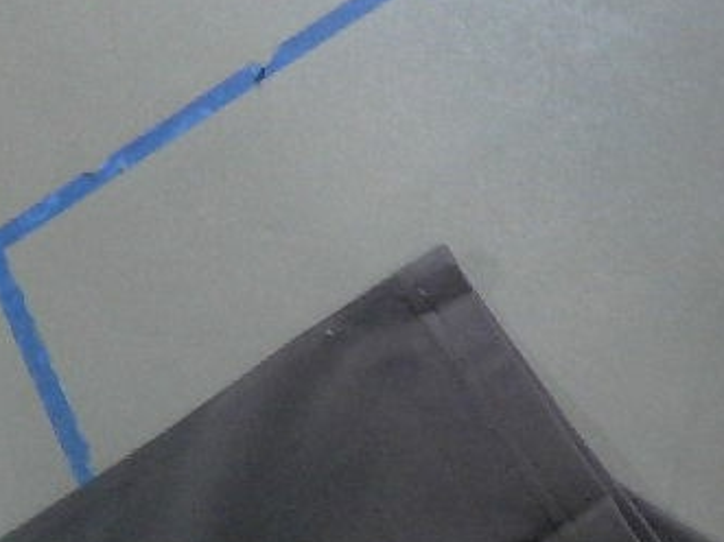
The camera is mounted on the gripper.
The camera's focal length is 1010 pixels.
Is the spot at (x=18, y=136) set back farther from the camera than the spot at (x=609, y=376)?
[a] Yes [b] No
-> [a]
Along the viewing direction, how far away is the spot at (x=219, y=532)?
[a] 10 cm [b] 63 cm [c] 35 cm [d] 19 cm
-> [c]
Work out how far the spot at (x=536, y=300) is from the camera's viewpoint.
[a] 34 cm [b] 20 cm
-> [a]
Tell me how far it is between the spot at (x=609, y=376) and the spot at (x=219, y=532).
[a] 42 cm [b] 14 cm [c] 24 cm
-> [b]
